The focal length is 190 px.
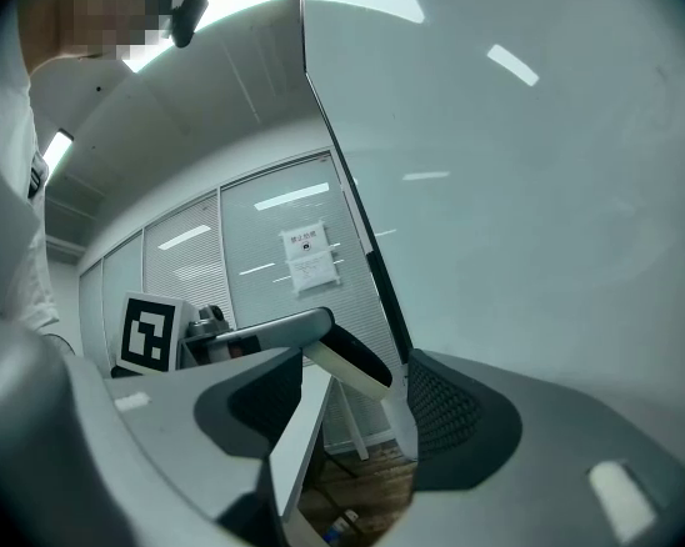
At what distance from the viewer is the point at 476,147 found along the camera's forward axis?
2.77 inches

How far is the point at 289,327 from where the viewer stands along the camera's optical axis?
0.146 meters

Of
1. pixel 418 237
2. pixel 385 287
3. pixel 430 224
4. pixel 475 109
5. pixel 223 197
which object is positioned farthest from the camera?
pixel 223 197

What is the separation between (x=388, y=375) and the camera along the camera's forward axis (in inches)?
6.44

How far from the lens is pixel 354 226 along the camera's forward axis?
1351mm

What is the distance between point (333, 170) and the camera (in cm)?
142.7

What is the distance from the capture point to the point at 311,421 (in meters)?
0.500

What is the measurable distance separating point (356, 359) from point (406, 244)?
122 millimetres

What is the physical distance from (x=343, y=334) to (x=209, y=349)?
0.383 feet

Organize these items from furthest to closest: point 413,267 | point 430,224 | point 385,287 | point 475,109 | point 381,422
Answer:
point 381,422 > point 385,287 > point 413,267 > point 430,224 > point 475,109

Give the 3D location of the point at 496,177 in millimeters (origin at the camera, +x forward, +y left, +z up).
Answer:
(67, -73, 45)

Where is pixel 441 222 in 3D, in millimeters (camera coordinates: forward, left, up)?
(121, -70, 36)

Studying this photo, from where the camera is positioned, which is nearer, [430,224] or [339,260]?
[430,224]

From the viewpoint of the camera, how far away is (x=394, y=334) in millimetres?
272

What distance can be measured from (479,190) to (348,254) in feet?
4.087

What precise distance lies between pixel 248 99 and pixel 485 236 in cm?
218.8

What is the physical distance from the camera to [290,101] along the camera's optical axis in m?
1.562

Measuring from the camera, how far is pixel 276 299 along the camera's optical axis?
1.300 m

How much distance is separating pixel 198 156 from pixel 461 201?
8.076ft

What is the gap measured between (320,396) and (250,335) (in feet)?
2.234

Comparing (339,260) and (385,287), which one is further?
(339,260)

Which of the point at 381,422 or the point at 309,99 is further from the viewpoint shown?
the point at 309,99

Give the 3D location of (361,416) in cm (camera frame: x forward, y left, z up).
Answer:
(117.0, -12.5, -101.8)
